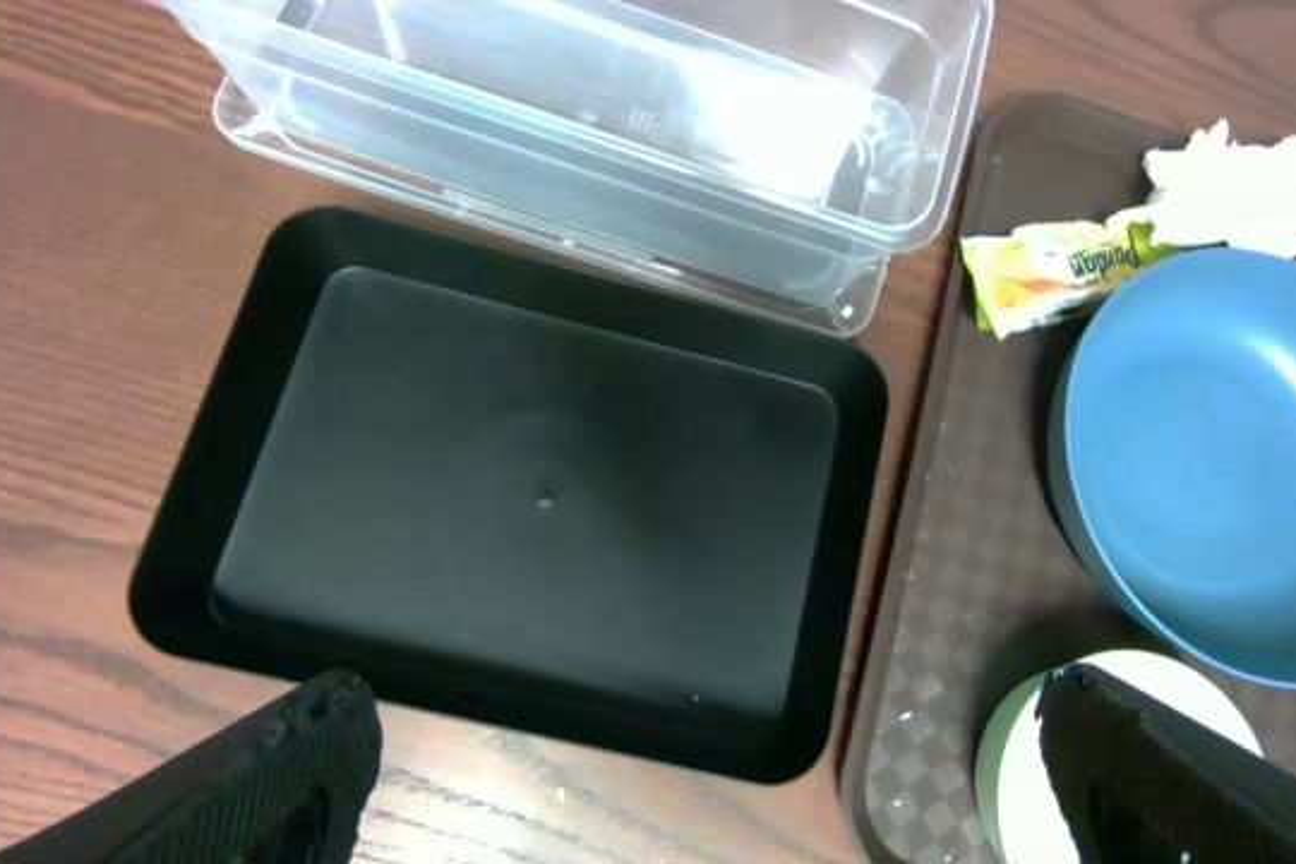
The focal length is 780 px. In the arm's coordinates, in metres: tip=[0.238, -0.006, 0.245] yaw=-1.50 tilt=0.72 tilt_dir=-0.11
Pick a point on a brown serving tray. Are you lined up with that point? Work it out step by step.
Brown serving tray: pixel (994, 610)
Going straight down, the gripper lands at: (611, 651)
Gap right in the image ≈ 0.178 m
Gap up in the image ≈ 0.019 m
Image right, in the arm's axes = (cos(yaw), sin(yaw)) = (cos(-1.50), sin(-1.50)) = (0.071, -0.997)
Image up, in the arm's axes = (-sin(yaw), cos(yaw)) = (0.997, 0.071)
Move = gap right * image right + gap up * image up = 0.178 * (0.071, -0.997) + 0.019 * (0.997, 0.071) = (0.032, -0.176) m
Goal = tip + move = (0.238, -0.006) + (0.032, -0.176) = (0.270, -0.182) m
Distance to move = sqrt(0.032^2 + (-0.176)^2) = 0.179 m
Lined up (within 0.02 m)? 0.179 >= 0.02, so no
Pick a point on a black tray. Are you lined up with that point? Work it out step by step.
Black tray: pixel (514, 507)
Going straight down, the gripper lands at: (611, 651)
Gap right in the image ≈ -0.044 m
Gap up in the image ≈ 0.061 m
Image right, in the arm's axes = (cos(yaw), sin(yaw)) = (cos(-1.50), sin(-1.50)) = (0.071, -0.997)
Image up, in the arm's axes = (-sin(yaw), cos(yaw)) = (0.997, 0.071)
Move = gap right * image right + gap up * image up = -0.044 * (0.071, -0.997) + 0.061 * (0.997, 0.071) = (0.058, 0.048) m
Goal = tip + move = (0.238, -0.006) + (0.058, 0.048) = (0.296, 0.042) m
Distance to move = sqrt(0.058^2 + 0.048^2) = 0.075 m
Lined up (within 0.02 m)? 0.075 >= 0.02, so no
